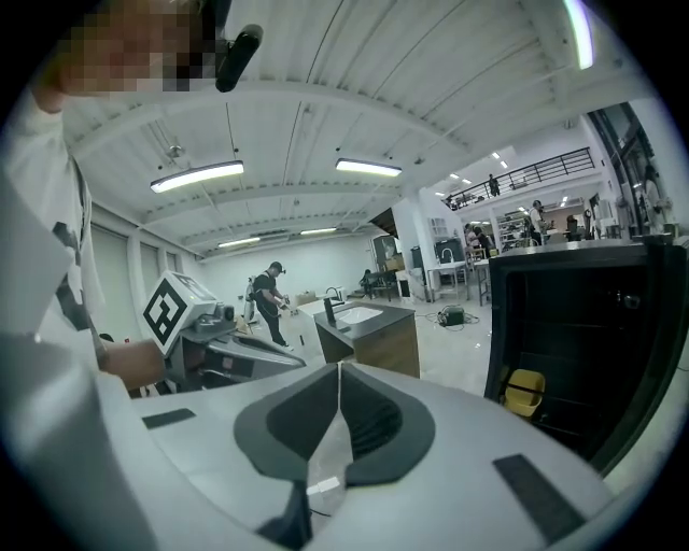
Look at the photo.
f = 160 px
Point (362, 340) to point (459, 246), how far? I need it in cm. About 367.9 cm.
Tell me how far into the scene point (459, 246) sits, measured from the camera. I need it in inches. Maybe 126.3 in.
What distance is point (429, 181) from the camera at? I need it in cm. Close to 335.5 cm.
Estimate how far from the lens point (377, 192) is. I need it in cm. Approximately 357.8 cm.
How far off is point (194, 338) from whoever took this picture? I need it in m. Maybe 0.133 m.
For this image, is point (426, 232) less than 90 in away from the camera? no
